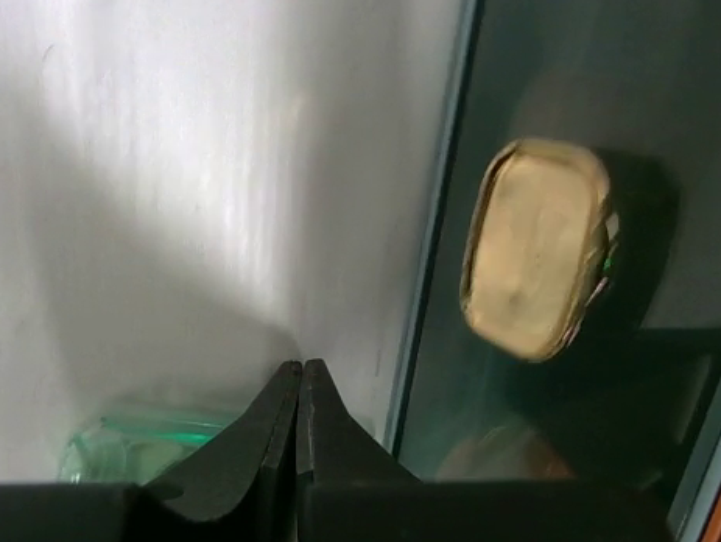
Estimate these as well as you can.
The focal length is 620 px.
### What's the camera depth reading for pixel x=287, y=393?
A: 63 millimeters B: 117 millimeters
B

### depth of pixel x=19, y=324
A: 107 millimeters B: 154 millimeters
A

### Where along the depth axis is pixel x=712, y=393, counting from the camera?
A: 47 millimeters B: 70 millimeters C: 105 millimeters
C

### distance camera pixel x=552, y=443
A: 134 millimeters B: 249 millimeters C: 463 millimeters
A

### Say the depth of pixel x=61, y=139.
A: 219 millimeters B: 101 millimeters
B

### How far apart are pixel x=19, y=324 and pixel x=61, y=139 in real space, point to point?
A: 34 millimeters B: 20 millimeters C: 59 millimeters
A

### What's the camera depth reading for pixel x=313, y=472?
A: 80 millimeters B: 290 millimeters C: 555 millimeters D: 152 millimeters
A

